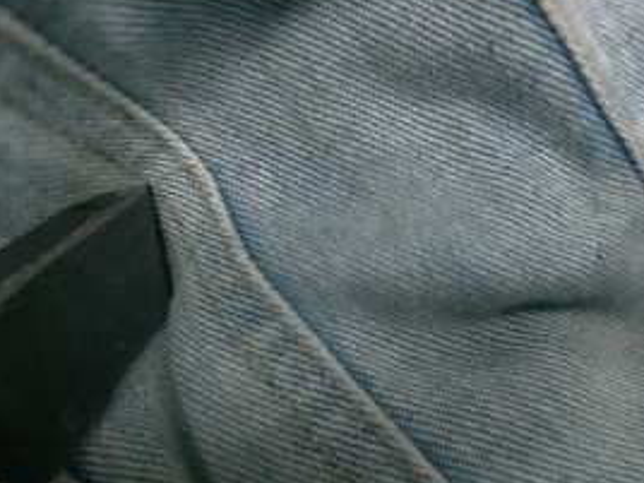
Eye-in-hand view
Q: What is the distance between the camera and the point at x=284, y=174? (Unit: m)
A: 0.089 metres
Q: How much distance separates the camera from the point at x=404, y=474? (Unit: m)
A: 0.080 metres
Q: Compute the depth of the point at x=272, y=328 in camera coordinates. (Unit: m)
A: 0.086 metres
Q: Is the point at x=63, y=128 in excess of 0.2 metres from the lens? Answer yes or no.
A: No
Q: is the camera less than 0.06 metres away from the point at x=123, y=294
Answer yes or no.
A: No
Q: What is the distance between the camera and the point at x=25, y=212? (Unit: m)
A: 0.096 metres
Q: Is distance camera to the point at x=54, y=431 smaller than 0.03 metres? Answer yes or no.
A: No
